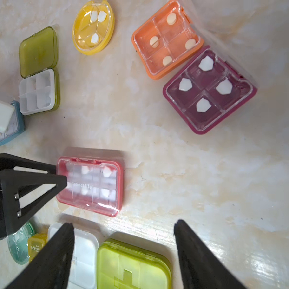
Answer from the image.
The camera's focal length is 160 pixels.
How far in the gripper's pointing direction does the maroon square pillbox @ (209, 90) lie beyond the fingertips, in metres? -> 0.119 metres ahead.
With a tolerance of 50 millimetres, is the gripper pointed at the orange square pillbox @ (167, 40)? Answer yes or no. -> no
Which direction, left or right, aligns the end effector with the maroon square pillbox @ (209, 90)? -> I'm going with right.
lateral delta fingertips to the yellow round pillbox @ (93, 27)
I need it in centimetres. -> Roughly 5.1 centimetres to the left.
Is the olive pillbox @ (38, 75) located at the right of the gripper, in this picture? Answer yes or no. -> no
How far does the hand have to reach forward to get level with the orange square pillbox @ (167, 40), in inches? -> Estimated 6.6 inches.
